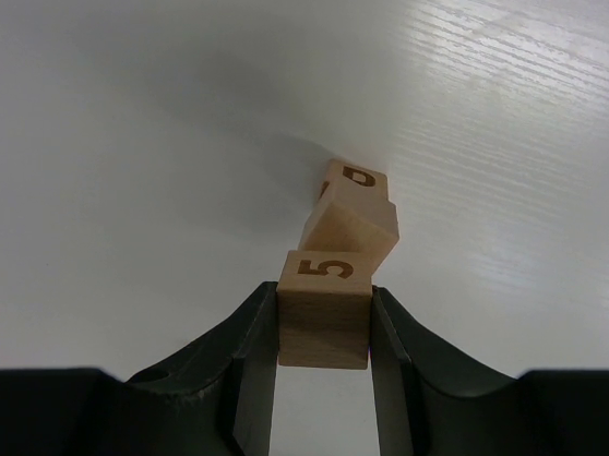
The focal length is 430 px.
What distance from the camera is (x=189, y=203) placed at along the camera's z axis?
23.3 centimetres

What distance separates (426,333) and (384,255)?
7.0cm

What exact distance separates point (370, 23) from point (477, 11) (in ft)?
0.144

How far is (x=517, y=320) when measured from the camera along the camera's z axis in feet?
0.782

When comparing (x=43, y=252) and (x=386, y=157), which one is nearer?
(x=386, y=157)

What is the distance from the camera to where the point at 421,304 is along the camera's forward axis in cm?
24.3

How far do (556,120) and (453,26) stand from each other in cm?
6.3

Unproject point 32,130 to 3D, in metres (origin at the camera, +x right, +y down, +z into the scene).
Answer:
(-0.139, -0.050, 0.226)

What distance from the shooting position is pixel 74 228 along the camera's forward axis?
0.251 m

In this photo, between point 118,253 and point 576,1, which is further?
point 118,253

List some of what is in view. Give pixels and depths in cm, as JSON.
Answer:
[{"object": "top cube", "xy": [354, 225], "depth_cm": 16.1}, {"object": "table", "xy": [138, 127], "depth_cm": 21.7}, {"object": "held cube", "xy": [322, 335], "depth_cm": 13.4}, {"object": "bottom cube", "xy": [358, 180], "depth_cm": 19.7}]

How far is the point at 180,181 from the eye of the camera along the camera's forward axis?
0.228 m

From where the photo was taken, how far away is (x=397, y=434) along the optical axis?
0.084 m

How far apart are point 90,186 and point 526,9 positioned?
0.743 feet

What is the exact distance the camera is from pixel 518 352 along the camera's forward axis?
0.249 meters

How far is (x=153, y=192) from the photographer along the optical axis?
0.765 feet

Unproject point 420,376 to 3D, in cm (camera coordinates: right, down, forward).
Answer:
(1.9, 2.4, 6.7)

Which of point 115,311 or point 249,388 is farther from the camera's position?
point 115,311
